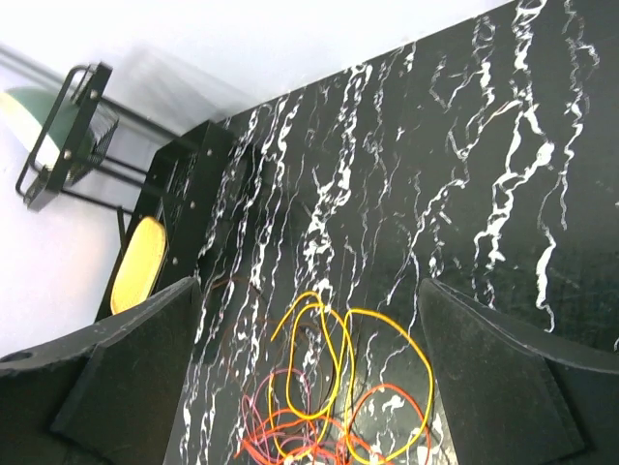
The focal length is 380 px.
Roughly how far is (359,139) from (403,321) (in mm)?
239

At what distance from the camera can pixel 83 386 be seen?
7.4 centimetres

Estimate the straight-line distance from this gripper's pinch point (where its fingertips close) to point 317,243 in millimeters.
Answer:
321

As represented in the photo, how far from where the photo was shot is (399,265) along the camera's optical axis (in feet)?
1.24

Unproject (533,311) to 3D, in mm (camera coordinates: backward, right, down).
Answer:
(-286, 167, 57)

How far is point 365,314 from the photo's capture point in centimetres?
38.9

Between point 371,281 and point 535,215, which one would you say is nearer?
point 535,215

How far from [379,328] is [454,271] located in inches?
3.59

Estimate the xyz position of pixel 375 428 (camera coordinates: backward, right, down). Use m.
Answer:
(-0.341, 0.057, 0.174)

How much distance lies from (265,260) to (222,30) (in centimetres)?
32.2

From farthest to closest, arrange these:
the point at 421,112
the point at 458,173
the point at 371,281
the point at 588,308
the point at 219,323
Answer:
the point at 219,323, the point at 421,112, the point at 371,281, the point at 458,173, the point at 588,308

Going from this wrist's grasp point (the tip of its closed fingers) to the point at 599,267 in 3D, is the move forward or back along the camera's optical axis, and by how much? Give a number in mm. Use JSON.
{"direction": "forward", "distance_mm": 117}

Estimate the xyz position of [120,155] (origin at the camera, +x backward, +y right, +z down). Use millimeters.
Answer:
(-808, -415, -174)

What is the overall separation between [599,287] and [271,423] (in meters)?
0.34

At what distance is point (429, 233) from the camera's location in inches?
14.46

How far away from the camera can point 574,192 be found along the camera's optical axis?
0.959ft

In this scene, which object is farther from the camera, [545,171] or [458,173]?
[458,173]

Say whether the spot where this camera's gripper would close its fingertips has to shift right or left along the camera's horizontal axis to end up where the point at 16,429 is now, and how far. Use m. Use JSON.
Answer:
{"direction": "left", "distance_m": 0.045}

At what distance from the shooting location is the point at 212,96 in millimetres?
689

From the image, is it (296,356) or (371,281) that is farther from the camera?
(296,356)

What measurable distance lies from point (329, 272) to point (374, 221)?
0.08 meters

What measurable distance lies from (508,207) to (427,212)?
0.08 meters

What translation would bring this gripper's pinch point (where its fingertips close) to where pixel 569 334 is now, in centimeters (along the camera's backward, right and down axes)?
(-11.7, 18.3, 5.0)

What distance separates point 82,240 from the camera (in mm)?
766

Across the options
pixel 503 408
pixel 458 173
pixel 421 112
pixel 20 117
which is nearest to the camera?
pixel 503 408

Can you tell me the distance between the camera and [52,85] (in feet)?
2.39

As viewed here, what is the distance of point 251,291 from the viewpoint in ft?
1.74
